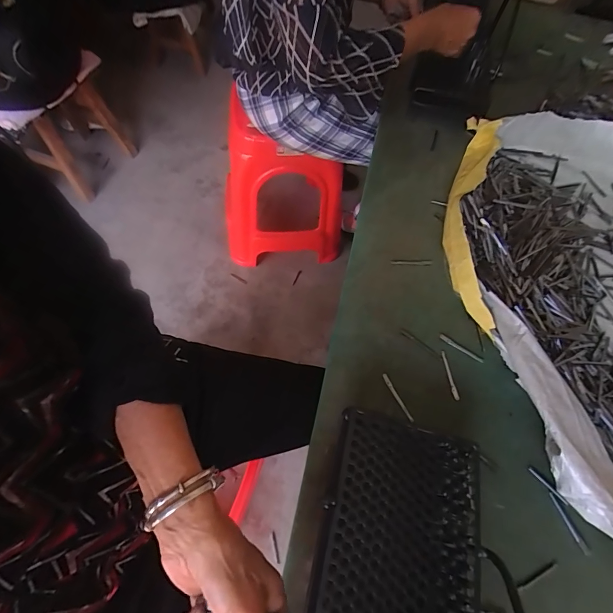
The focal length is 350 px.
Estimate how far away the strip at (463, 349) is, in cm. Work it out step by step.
Edge pixels: (439, 335), (483, 362)
Physical size: about 7.3 cm
Apparent size = sqrt((483 - 439)^2 + (362 - 335)^2) = 52 px
Depth = focal length * physical size / apparent size = 350 * 7.3 / 52 = 49.1 cm
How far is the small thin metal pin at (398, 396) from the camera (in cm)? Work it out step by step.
Edge pixels: (383, 373), (412, 422)
Physical size: about 7.5 cm
Apparent size = sqrt((412 - 383)^2 + (422 - 373)^2) = 57 px
Depth = focal length * physical size / apparent size = 350 * 7.5 / 57 = 46.1 cm
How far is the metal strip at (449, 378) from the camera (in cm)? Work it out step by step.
Edge pixels: (441, 351), (457, 401)
Physical size: about 7.0 cm
Apparent size = sqrt((457 - 441)^2 + (401 - 351)^2) = 52 px
Depth = focal length * physical size / apparent size = 350 * 7.0 / 52 = 47.1 cm
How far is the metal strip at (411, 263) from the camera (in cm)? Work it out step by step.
Edge pixels: (390, 262), (432, 263)
Physical size: about 6.7 cm
Apparent size = sqrt((432 - 390)^2 + (263 - 262)^2) = 42 px
Depth = focal length * physical size / apparent size = 350 * 6.7 / 42 = 55.8 cm
